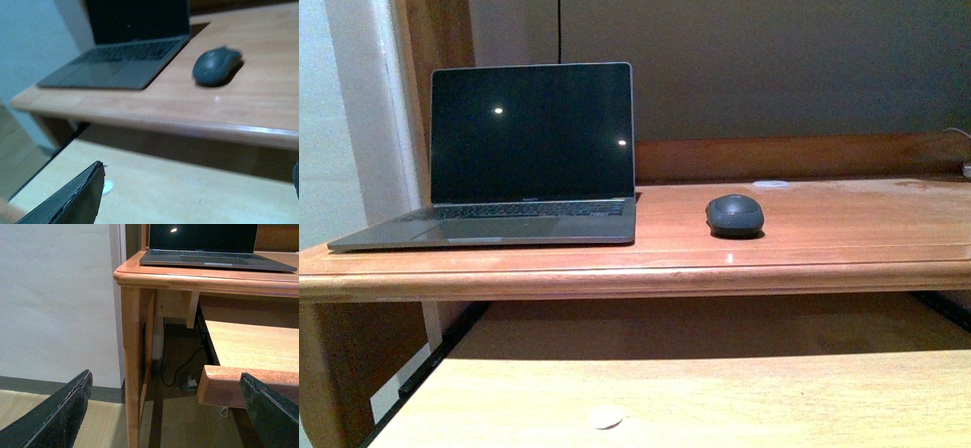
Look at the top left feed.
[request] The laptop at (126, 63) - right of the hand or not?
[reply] No
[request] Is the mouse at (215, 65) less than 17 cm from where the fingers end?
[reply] No
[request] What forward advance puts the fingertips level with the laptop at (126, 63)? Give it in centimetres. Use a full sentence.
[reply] Moving straight along its axis, the tool tip reaches the level of the laptop at (126, 63) after 36.2 cm.
